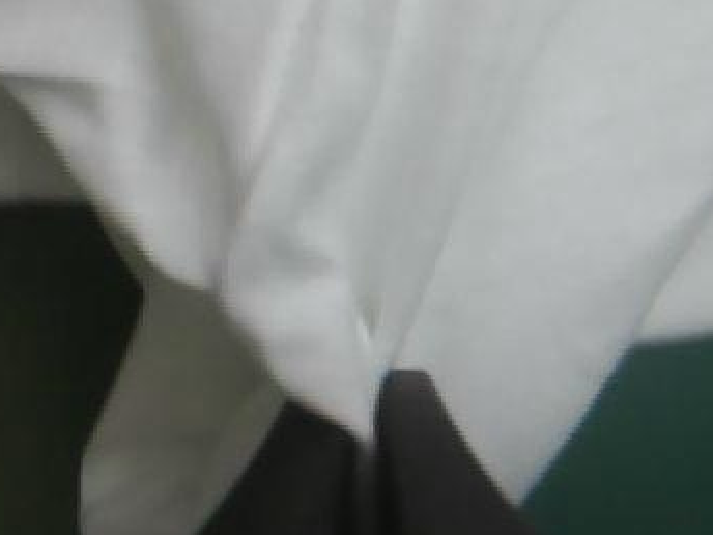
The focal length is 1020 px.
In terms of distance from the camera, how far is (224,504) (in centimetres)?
9.0

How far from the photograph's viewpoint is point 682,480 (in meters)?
0.210

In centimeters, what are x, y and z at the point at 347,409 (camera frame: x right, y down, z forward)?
(-0.1, 1.4, 10.6)

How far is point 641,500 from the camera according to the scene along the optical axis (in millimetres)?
210

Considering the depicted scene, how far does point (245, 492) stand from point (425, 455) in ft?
0.056

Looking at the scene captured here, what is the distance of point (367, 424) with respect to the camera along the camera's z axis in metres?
0.105

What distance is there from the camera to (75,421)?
0.195 metres

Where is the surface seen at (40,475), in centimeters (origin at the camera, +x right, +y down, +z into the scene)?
(-5.9, 3.8, 19.6)

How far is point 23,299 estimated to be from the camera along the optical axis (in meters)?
0.189

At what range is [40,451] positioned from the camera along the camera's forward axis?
195 millimetres

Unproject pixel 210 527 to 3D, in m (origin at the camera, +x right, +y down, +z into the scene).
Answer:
(-0.012, 0.021, 0.086)

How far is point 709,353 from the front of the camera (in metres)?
0.204

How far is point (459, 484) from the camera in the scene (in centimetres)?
9.2
